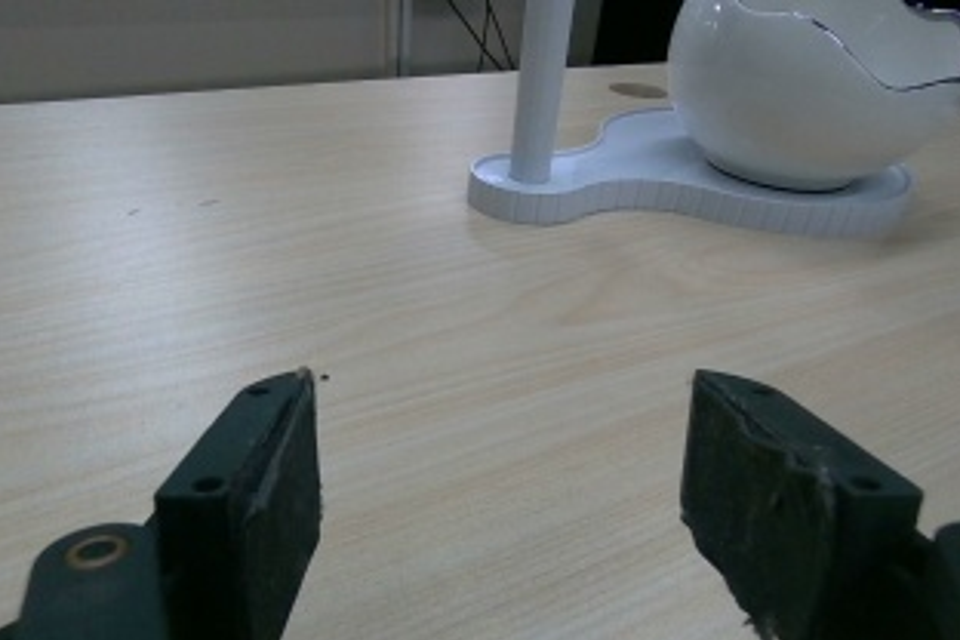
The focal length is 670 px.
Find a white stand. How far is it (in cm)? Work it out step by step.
Pixel: (641, 170)
Edges: (517, 103), (886, 231)
Span in the image = sqrt((886 - 517)^2 + (231 - 103)^2) = 391 px
Physical span ≈ 19.4 cm
Distance = focal length * physical span / span in the image = 670 * 19.4 / 391 = 33.2 cm
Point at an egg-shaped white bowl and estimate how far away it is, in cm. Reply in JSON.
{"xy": [813, 84], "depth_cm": 27.9}
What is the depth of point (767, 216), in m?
0.317
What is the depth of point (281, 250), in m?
0.276
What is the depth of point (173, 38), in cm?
141.6
